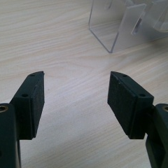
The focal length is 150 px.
Q: Which sits closer to the camera, point (x=22, y=49) or point (x=89, y=95), in this frame?
A: point (x=89, y=95)
Q: How far are point (x=22, y=49) and point (x=89, y=95) from each other in centimetres?
A: 11.4
Q: Camera-wise, point (x=94, y=83) or point (x=141, y=124), which is closer?
A: point (x=141, y=124)
Q: Point (x=77, y=124) is how far from the camera in centimetres?
A: 15.2
Q: which is nearer, point (x=120, y=27) or point (x=76, y=122)
A: point (x=76, y=122)
